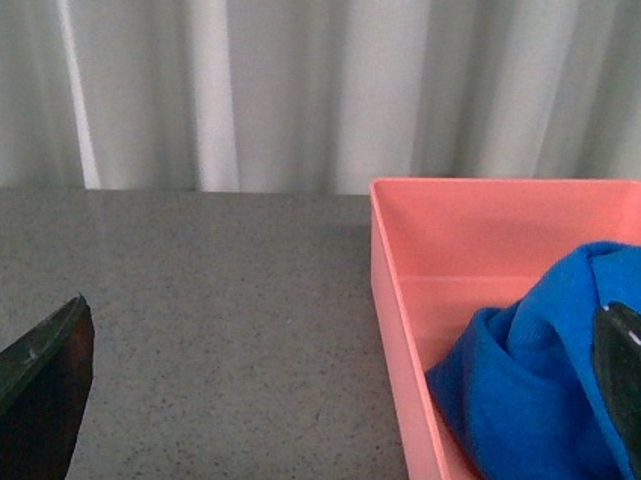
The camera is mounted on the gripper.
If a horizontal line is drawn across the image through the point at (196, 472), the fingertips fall above it.
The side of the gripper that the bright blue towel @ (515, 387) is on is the right.
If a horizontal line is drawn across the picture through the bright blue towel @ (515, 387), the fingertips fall above it.
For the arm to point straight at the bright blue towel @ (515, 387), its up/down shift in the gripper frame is 23.2 centimeters down.
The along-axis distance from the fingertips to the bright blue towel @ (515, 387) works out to 18.7 centimeters.
